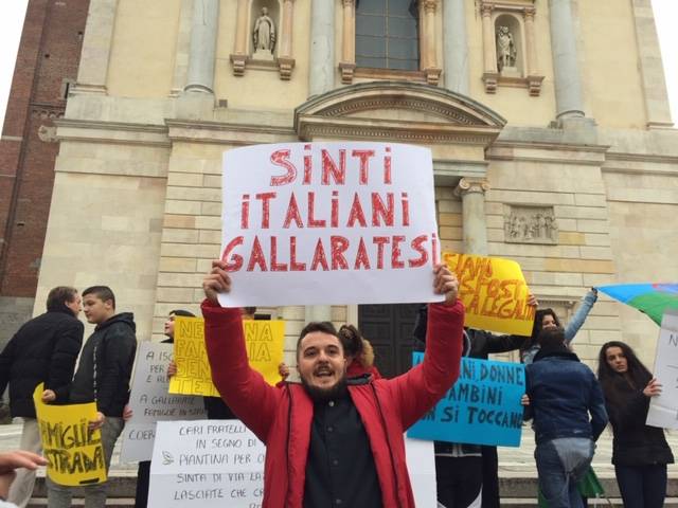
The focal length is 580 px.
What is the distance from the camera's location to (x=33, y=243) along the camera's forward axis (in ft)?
80.8

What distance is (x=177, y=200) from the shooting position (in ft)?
46.7

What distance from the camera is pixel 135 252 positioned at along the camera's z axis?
14.2 meters

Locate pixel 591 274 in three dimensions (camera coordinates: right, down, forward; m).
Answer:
(6.42, 0.52, 14.77)

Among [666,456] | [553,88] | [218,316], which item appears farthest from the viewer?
[553,88]

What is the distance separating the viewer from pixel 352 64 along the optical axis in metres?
16.0

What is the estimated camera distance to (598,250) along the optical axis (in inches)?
591

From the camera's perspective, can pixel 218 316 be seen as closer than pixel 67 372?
Yes

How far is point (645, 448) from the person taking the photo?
459cm

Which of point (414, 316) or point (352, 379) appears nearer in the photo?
point (352, 379)

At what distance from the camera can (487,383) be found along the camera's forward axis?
16.3 feet

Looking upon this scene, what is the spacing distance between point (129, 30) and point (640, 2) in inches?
603

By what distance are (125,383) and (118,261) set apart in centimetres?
991

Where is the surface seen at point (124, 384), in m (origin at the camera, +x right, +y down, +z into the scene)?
(-1.80, 1.10, 4.88)

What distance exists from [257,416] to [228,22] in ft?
51.6

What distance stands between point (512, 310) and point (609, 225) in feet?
38.5

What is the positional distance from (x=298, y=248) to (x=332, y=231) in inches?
8.7

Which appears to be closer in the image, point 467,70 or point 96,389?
point 96,389

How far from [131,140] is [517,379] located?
12.7 meters

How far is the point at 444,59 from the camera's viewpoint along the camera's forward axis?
16.5 meters

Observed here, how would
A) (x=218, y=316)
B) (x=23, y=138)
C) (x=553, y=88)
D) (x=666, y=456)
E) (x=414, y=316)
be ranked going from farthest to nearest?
(x=23, y=138)
(x=553, y=88)
(x=414, y=316)
(x=666, y=456)
(x=218, y=316)

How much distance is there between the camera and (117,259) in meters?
14.1

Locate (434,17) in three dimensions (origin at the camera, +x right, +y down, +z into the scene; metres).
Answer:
(2.79, -6.89, 16.91)
